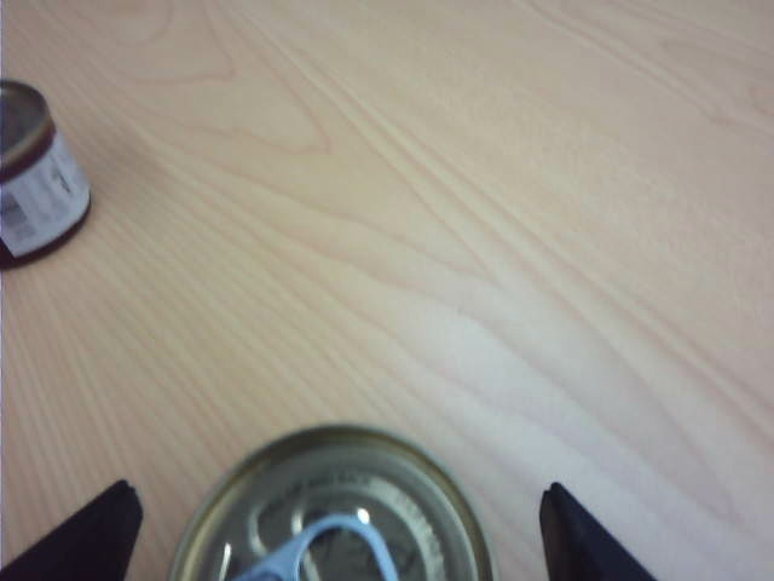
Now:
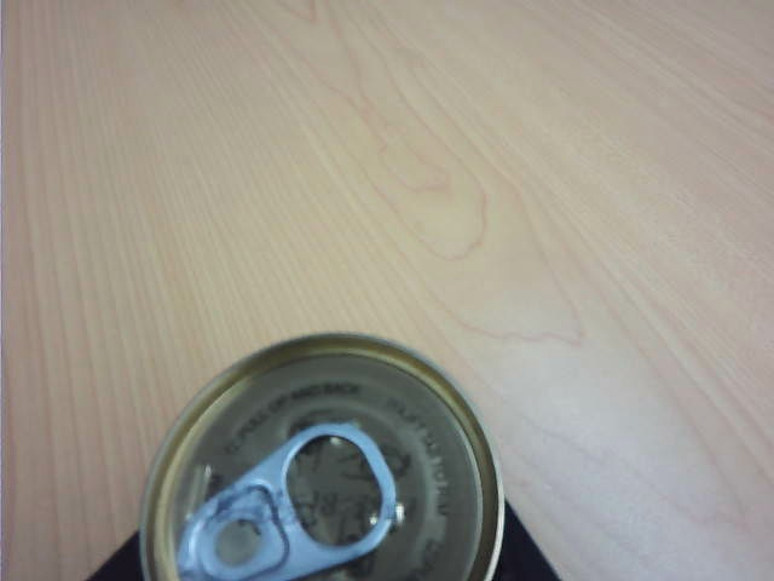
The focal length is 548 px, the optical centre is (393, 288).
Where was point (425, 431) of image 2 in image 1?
moved
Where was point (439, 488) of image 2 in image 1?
moved
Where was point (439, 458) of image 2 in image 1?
moved
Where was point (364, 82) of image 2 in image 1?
out of view
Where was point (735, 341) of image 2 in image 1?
[361, 69]
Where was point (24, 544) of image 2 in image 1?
out of view
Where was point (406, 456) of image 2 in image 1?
moved
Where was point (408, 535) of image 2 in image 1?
moved
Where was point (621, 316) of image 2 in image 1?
[276, 67]
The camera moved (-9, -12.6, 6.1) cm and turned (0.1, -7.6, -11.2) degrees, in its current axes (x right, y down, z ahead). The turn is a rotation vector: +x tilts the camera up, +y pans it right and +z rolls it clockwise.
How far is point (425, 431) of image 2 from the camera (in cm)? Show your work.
Same point in image 1: it moved, so can't triangulate
Depth by eye ≈ 9.1 cm
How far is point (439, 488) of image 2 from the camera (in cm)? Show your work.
Same point in image 1: it moved, so can't triangulate
Depth by eye ≈ 8.5 cm
